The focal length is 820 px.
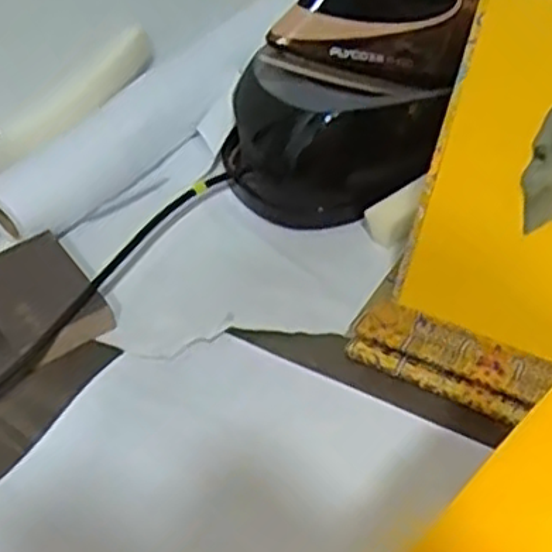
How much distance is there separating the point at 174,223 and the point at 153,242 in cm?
2.3

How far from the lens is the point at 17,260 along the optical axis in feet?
2.06

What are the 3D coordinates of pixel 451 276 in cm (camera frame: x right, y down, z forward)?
(11.0, 0.0, 51.1)

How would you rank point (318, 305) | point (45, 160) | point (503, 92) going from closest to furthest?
point (503, 92), point (318, 305), point (45, 160)

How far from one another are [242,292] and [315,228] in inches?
3.25

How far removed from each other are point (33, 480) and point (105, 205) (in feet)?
0.84

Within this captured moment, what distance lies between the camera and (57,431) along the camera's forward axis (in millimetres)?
537

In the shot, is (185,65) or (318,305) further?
(185,65)

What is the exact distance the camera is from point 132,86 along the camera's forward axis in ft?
2.33

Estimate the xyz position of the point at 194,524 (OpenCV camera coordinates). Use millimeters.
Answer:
(-50, 151, 490)

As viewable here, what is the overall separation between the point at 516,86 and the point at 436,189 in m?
0.07

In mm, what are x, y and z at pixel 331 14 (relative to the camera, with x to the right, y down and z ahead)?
(41, -189, 615)

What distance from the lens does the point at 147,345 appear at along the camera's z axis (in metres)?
0.58

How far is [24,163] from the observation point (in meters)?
0.67

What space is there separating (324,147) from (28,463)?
12.27 inches

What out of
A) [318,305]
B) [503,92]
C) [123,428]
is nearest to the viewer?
[503,92]

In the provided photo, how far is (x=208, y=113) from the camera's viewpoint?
0.72 meters

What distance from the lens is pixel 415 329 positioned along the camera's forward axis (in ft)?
1.72

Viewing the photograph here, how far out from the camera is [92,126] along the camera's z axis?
2.282 feet

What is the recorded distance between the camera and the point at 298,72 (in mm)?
625

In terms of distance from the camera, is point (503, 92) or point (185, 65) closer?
point (503, 92)

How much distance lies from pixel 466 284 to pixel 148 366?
221mm

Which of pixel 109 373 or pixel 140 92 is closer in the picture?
pixel 109 373
